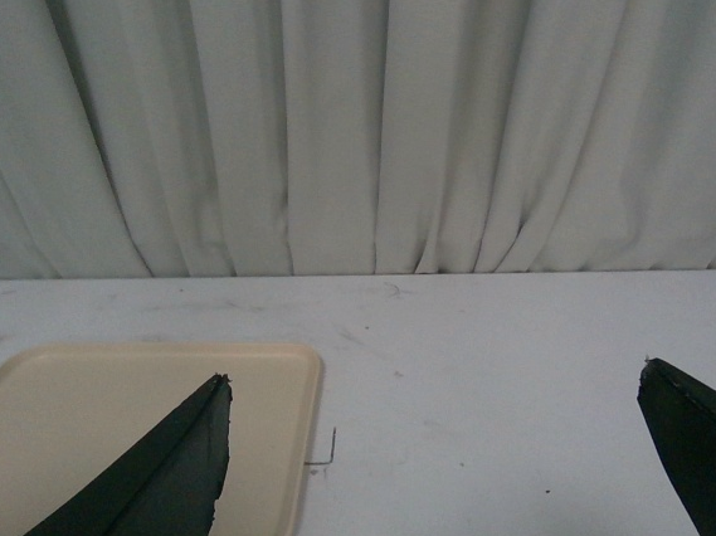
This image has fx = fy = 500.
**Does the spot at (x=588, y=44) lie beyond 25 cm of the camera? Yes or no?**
yes

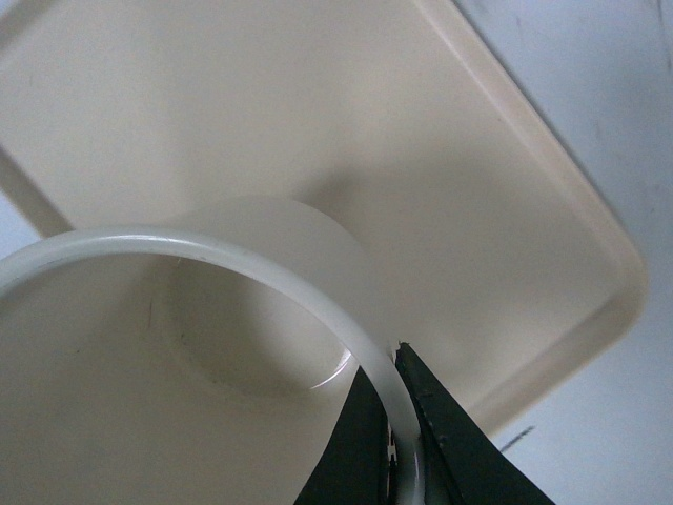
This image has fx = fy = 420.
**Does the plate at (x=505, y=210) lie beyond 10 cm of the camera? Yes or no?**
yes

